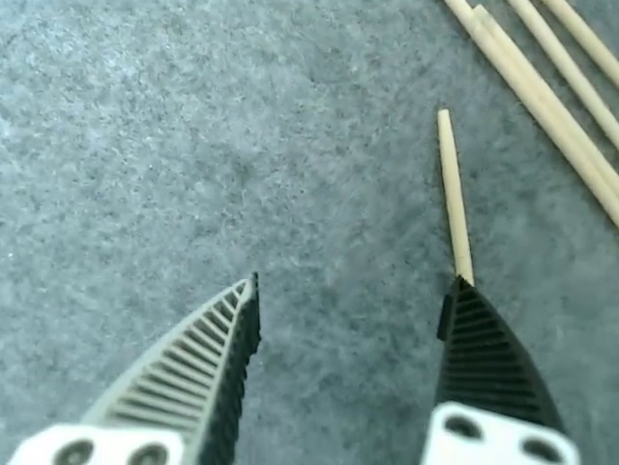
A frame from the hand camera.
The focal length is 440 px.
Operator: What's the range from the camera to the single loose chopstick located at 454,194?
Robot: 6 in
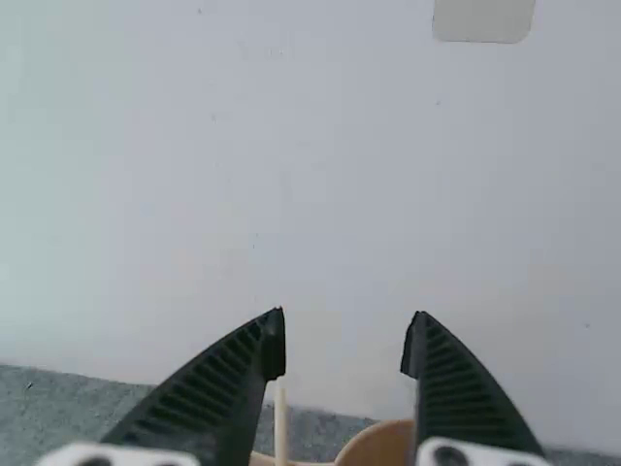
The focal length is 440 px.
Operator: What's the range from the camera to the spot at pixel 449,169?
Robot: 13 in
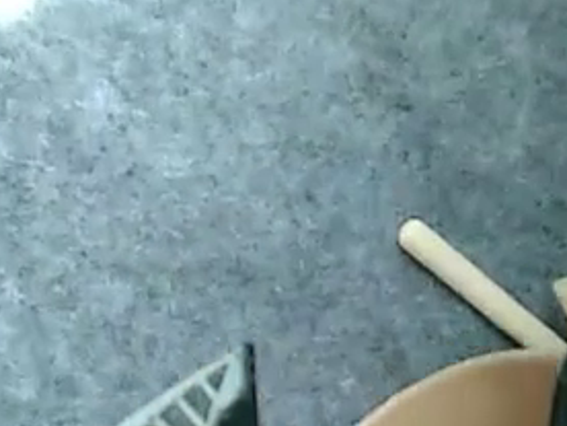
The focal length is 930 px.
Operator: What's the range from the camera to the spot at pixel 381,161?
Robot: 6 in
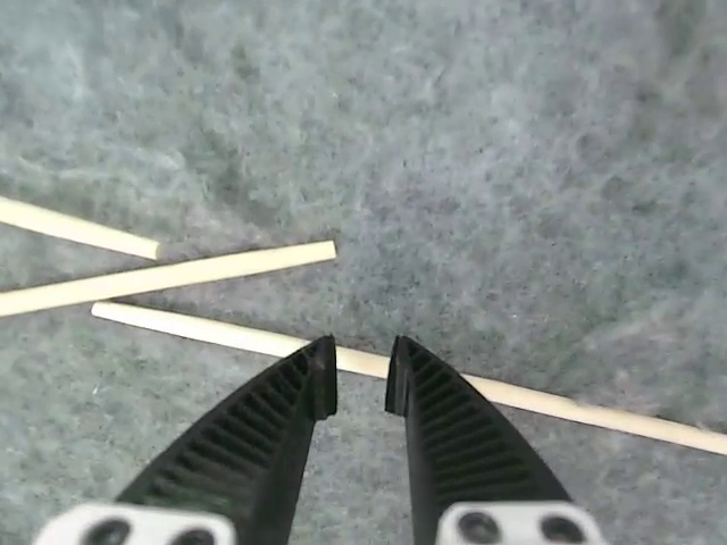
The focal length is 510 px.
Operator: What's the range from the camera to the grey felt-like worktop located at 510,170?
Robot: 5 in
